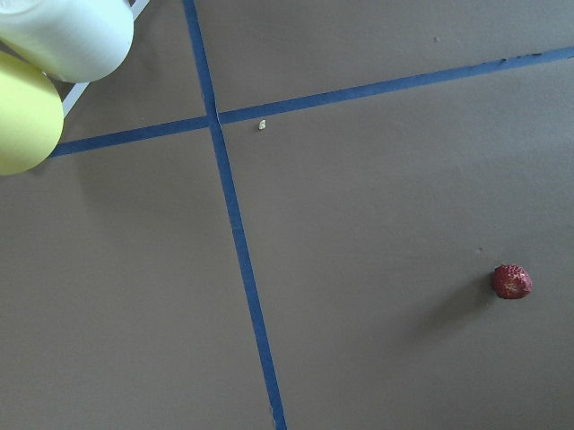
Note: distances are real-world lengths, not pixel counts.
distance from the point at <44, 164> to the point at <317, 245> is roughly twenty-three centimetres
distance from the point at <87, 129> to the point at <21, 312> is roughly sixteen centimetres
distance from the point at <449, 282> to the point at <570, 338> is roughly thirteen centimetres
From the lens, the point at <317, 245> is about thirty-six centimetres away.
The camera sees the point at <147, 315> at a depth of thirty-five centimetres.
